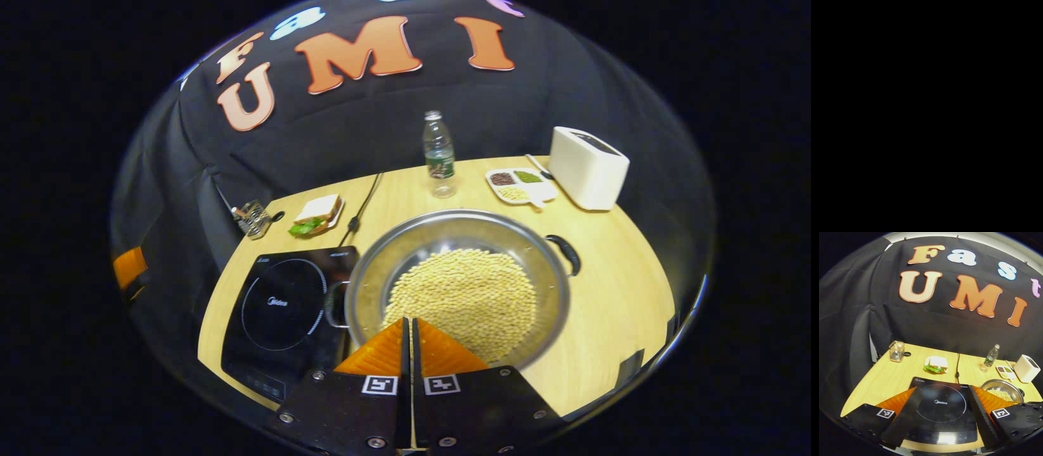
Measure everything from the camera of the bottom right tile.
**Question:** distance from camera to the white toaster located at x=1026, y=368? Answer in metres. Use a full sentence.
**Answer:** The distance between the lens and the white toaster located at x=1026, y=368 is 0.440 meters.

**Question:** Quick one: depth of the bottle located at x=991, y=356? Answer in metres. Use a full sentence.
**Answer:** The range from the camera to the bottle located at x=991, y=356 is 0.525 meters.

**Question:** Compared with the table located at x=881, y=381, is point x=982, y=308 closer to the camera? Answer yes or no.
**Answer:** No.

